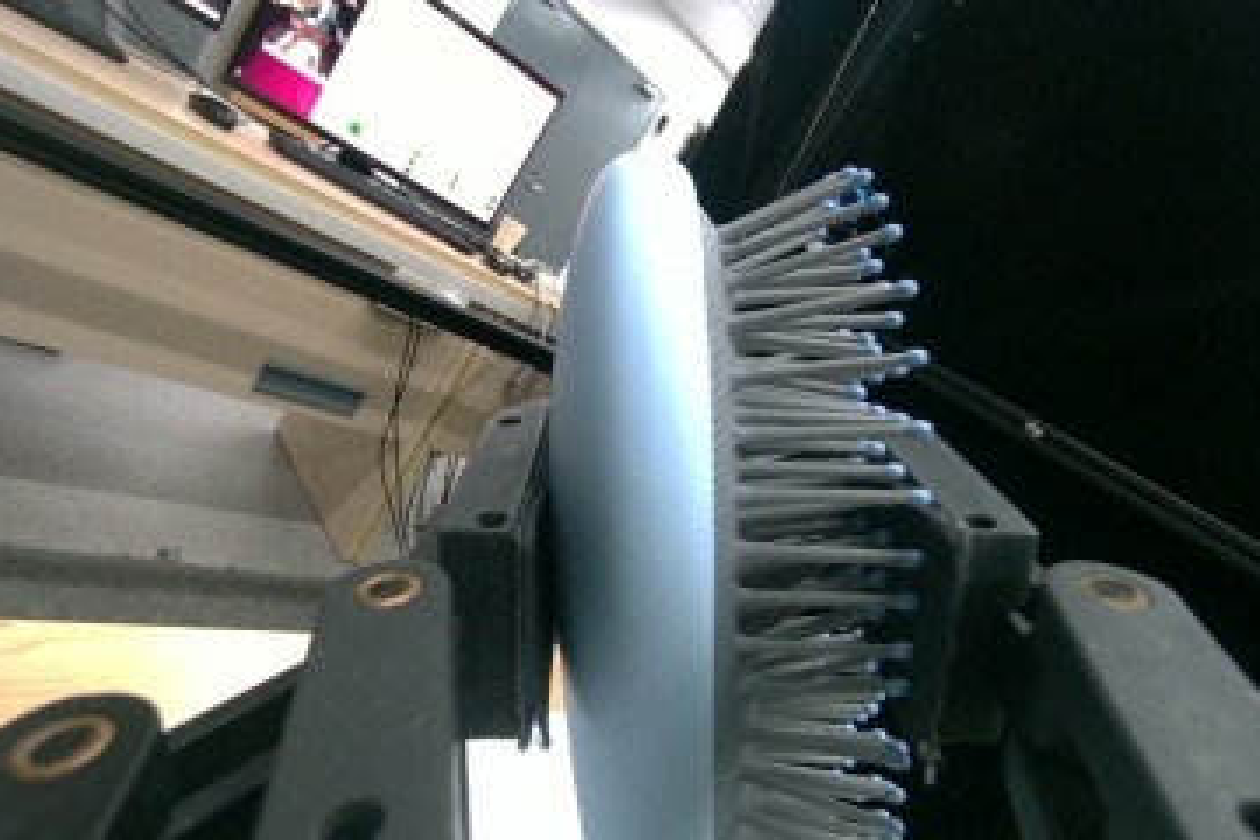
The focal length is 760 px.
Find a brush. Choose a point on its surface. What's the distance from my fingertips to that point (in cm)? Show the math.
Where the fingertips would meet: at (686, 470), depth: about 11.4 cm
Brush: at (729, 481), depth: about 8.5 cm
Forward = object depth - fingertip depth = 8.5 - 11.4 = -2.9 cm
Right of the fingertips: about 0.2 cm
Down from the fingertips: about -0.1 cm
Total distance = sqrt(forward^2 + right^2 + down^2) = sqrt((-2.9)^2 + 0.2^2 + (-0.1)^2) = 2.9 cm
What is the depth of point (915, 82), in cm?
133.4
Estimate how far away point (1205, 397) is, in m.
1.024
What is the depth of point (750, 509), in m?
0.088
